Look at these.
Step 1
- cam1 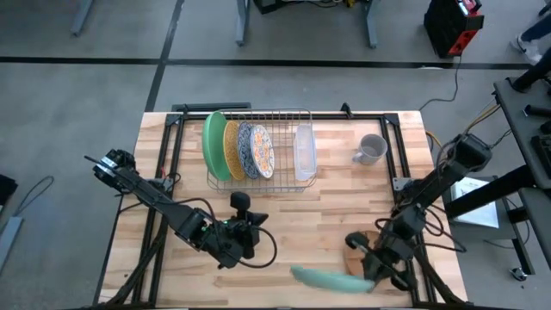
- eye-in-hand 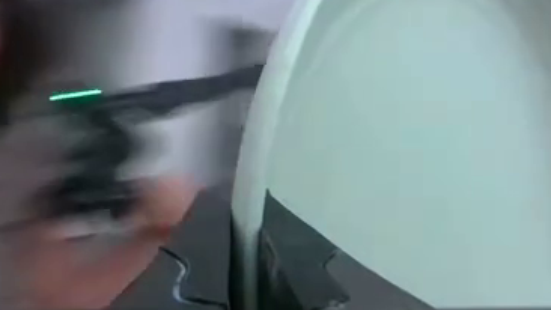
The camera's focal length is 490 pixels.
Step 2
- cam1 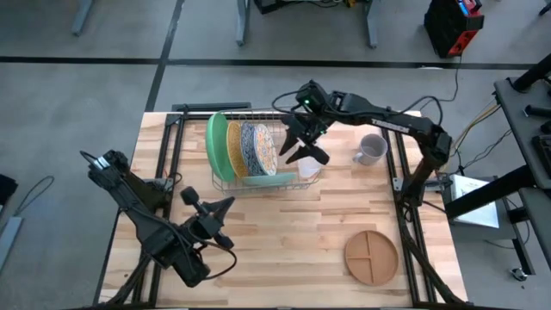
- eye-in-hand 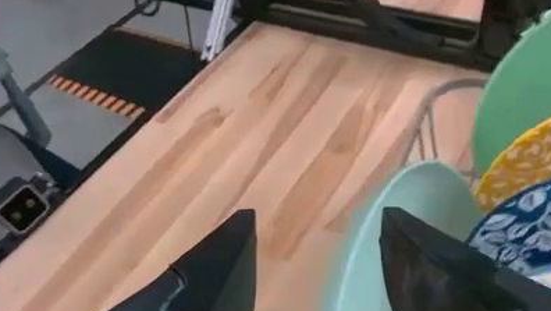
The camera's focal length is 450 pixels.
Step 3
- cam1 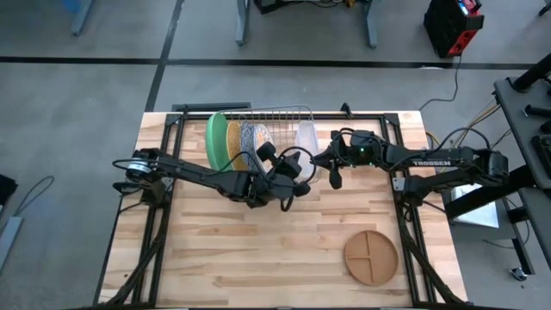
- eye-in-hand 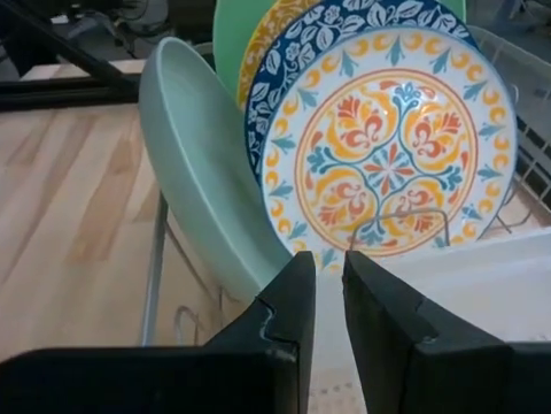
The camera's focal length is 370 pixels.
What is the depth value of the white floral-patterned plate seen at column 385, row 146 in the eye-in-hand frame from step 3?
27.9 cm

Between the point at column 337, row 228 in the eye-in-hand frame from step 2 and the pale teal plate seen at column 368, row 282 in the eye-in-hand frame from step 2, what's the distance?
23.8 cm

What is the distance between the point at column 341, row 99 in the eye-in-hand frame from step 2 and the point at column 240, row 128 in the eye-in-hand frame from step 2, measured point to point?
13.1 cm

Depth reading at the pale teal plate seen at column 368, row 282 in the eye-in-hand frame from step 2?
20.6 cm

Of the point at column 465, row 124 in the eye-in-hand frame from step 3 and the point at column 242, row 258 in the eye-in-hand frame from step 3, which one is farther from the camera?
the point at column 465, row 124 in the eye-in-hand frame from step 3

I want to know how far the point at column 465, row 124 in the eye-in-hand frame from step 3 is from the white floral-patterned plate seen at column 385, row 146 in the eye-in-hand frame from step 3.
6.5 cm

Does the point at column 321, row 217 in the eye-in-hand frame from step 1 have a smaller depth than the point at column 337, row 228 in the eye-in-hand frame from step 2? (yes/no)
yes

